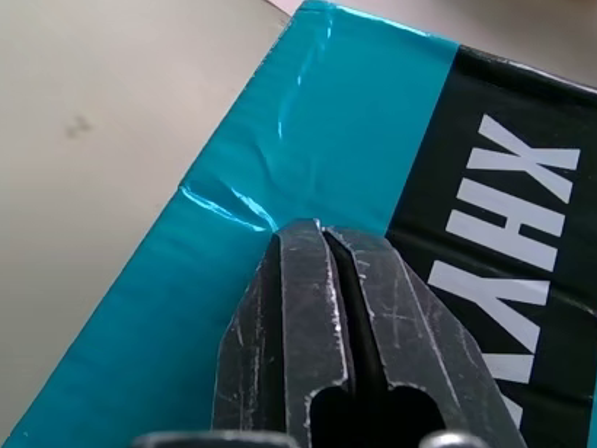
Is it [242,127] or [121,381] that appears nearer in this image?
[121,381]

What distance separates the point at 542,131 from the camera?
12.7cm

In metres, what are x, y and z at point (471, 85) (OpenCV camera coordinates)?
(0.040, -0.032, 0.134)

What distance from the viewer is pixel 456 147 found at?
0.409 feet

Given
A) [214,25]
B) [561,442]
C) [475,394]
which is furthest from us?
[214,25]

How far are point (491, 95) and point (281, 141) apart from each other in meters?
0.050

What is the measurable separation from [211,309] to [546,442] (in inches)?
2.36

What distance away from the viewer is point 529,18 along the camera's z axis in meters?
0.276

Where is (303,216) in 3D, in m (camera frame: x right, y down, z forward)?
(0.001, -0.002, 0.117)

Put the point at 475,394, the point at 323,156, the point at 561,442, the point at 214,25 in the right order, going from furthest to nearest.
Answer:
the point at 214,25
the point at 323,156
the point at 561,442
the point at 475,394

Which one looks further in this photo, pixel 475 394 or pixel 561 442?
pixel 561 442

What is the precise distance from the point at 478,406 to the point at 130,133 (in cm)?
17.8

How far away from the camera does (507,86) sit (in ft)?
0.439

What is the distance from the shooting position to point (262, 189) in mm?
119

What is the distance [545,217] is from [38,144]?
0.563 ft

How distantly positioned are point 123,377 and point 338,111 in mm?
72

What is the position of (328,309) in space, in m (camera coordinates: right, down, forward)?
(0.004, 0.010, 0.069)

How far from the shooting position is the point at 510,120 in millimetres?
128

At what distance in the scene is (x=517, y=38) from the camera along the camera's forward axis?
26.7cm

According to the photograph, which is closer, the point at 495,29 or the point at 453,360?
the point at 453,360

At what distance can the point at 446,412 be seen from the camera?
60mm

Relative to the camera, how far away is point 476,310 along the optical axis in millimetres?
105

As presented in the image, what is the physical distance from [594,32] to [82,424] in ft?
0.924
